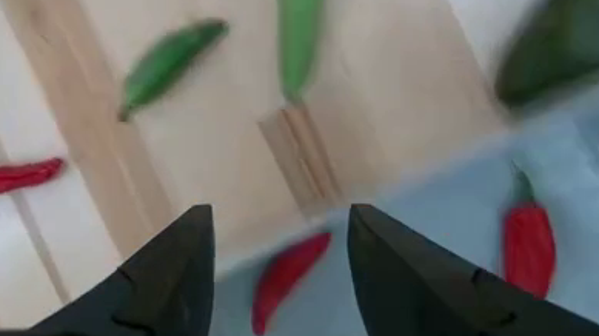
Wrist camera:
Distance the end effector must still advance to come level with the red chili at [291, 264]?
Close to 76 mm.
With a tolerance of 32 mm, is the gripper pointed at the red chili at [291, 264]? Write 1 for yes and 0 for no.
0
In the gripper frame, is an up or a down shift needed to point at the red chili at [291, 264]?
It's down.
